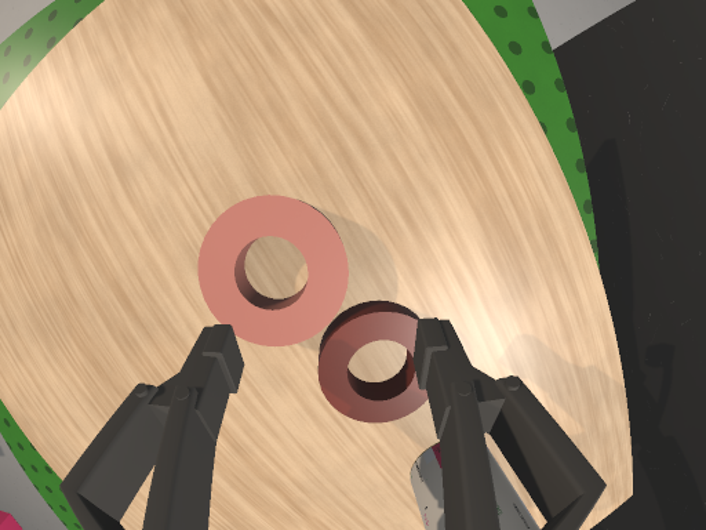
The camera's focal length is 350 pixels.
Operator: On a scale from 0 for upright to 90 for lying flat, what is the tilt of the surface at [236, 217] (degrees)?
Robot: 90
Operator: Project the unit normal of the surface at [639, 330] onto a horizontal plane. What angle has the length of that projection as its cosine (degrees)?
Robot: 0
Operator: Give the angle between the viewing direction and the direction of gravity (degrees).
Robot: 10
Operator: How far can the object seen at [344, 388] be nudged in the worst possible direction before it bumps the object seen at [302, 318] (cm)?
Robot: 0.5
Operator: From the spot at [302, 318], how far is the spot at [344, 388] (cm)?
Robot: 3.9
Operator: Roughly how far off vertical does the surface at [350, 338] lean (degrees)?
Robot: 90
